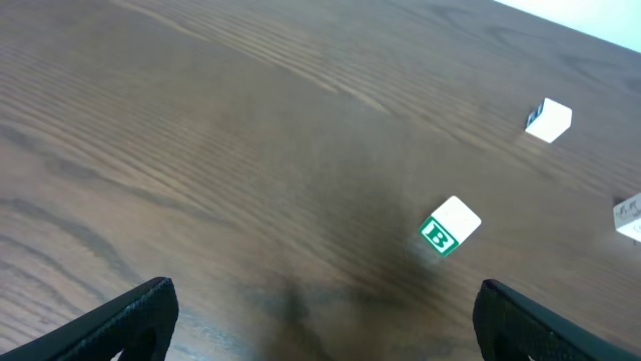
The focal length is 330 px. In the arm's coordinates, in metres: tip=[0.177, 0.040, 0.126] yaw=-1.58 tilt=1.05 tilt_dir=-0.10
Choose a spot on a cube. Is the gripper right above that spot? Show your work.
Cube: at (626, 211)
Where the gripper would land: (285, 351)
Offset right in the picture ≈ 0.308 m
Offset up in the picture ≈ 0.124 m
Picture right, in the arm's axes = (cos(yaw), sin(yaw)) = (cos(-1.58), sin(-1.58)) = (-0.009, -1.000)
Picture up, in the arm's axes = (-sin(yaw), cos(yaw)) = (1.000, -0.009)
Move = offset right × picture right + offset up × picture up = 0.308 × (-0.009, -1.000) + 0.124 × (1.000, -0.009) = (0.121, -0.309) m
Goal = tip + move = (0.177, 0.040) + (0.121, -0.309) = (0.298, -0.269) m
Distance to move = √(0.121² + (-0.309)²) = 0.332 m
Lined up (within 0.02 m)? 0.332 ≥ 0.02, so no
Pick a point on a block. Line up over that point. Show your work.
Block: at (453, 222)
Where the gripper would land: (285, 351)
Offset right in the picture ≈ 0.117 m
Offset up in the picture ≈ 0.088 m
Picture right, in the arm's axes = (cos(yaw), sin(yaw)) = (cos(-1.58), sin(-1.58)) = (-0.009, -1.000)
Picture up, in the arm's axes = (-sin(yaw), cos(yaw)) = (1.000, -0.009)
Move = offset right × picture right + offset up × picture up = 0.117 × (-0.009, -1.000) + 0.088 × (1.000, -0.009) = (0.087, -0.118) m
Goal = tip + move = (0.177, 0.040) + (0.087, -0.118) = (0.264, -0.078) m
Distance to move = √(0.087² + (-0.118)²) = 0.147 m
Lined up before moving (within 0.02 m)? 0.147 ≥ 0.02, so no
